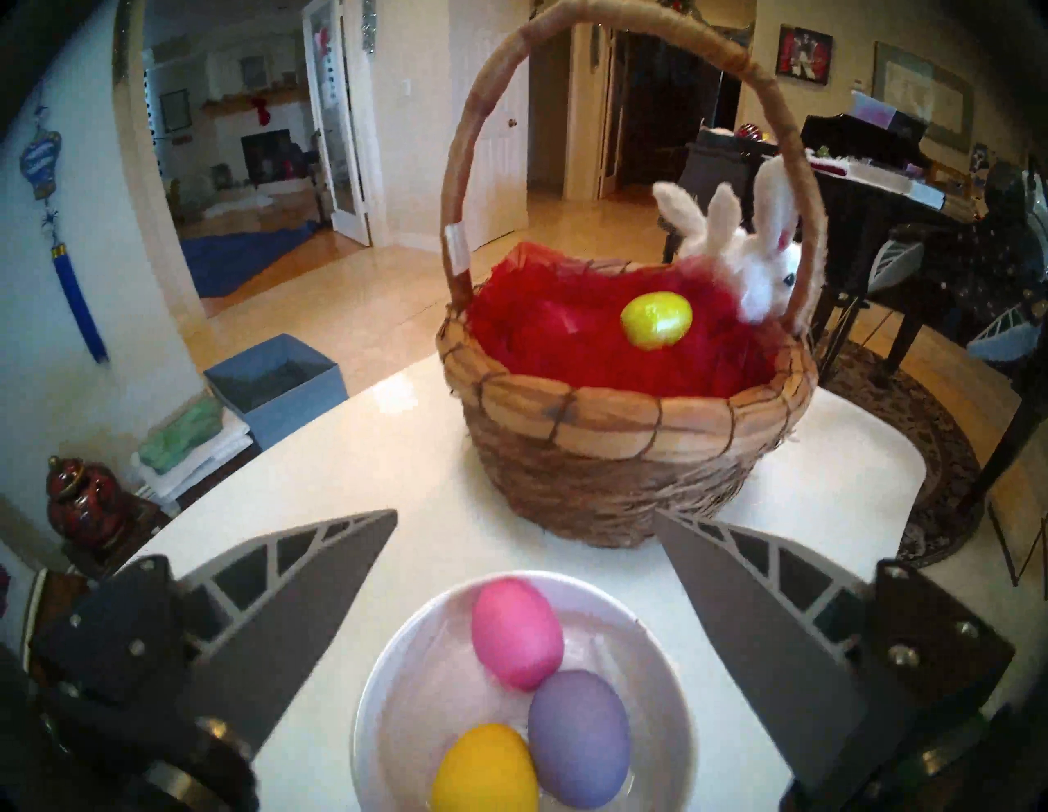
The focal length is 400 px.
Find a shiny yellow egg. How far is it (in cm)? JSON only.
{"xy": [658, 320], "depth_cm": 22.9}
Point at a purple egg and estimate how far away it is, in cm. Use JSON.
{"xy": [578, 736], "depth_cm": 13.4}
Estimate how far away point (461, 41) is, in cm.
223.9
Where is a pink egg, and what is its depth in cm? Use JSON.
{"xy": [515, 632], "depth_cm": 16.3}
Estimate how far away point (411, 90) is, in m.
2.434
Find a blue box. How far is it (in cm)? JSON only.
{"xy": [277, 380], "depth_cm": 140.9}
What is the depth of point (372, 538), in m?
0.096
